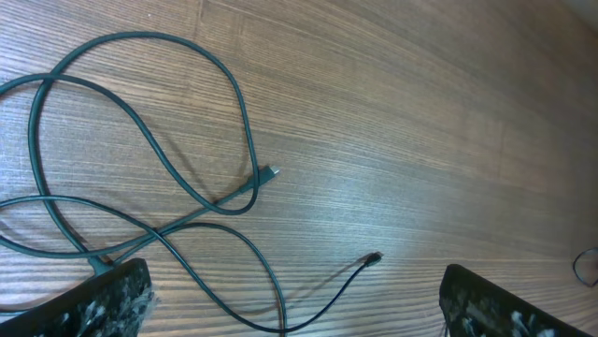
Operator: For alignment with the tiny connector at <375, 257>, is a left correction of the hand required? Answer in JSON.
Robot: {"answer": false}
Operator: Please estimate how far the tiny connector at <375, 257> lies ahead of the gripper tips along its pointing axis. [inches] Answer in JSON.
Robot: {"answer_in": 7.8}
